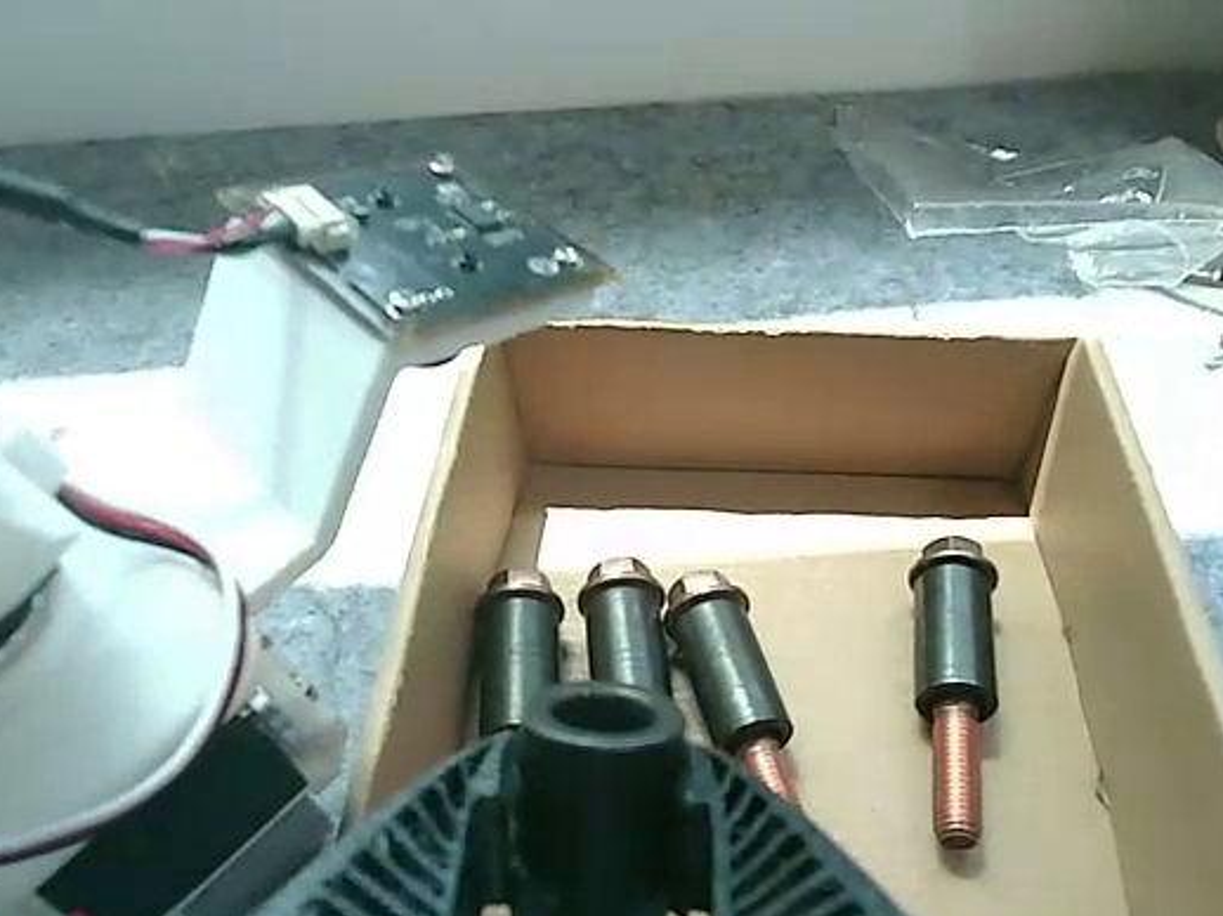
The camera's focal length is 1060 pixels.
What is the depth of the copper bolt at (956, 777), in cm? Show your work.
True size ~ 3.2 cm
Endpoints: (956, 702), (956, 848)
Size in the image = 848 - 702 = 146 px
Depth = focal length * true size / size in the image = 1060 * 3.2 / 146 = 23.2 cm
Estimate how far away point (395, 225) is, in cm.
14.8
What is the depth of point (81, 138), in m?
0.417
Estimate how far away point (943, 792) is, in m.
0.222
